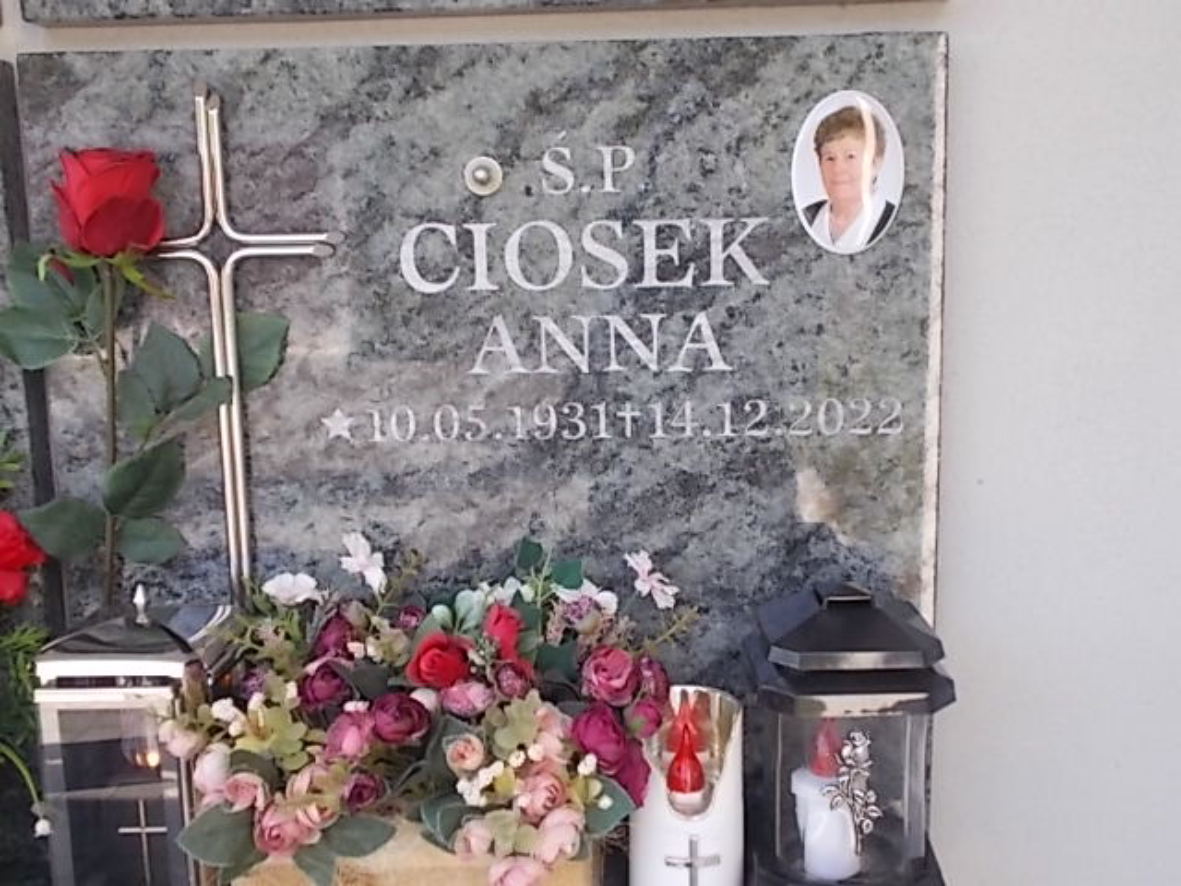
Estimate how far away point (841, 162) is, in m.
0.823
